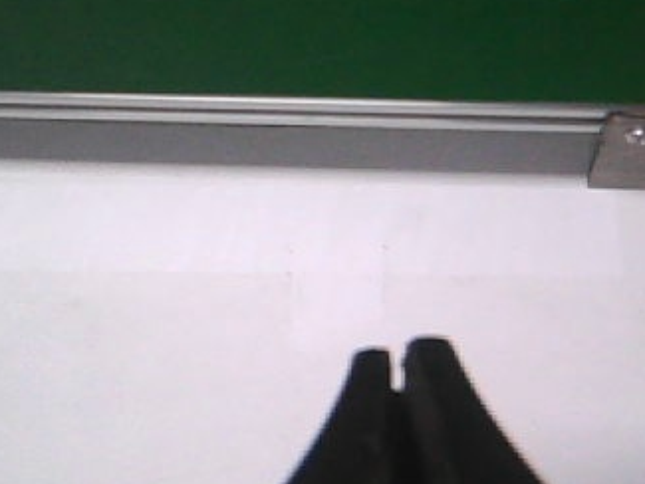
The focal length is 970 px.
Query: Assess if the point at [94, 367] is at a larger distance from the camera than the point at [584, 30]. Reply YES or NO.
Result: YES
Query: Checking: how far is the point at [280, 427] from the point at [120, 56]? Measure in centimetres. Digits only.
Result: 12.5
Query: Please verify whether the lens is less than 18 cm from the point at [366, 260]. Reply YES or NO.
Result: NO
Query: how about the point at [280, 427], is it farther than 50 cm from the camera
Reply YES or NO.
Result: NO
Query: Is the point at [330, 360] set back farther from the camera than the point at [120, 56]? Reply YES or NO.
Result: YES
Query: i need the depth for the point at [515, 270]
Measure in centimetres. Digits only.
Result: 31.4
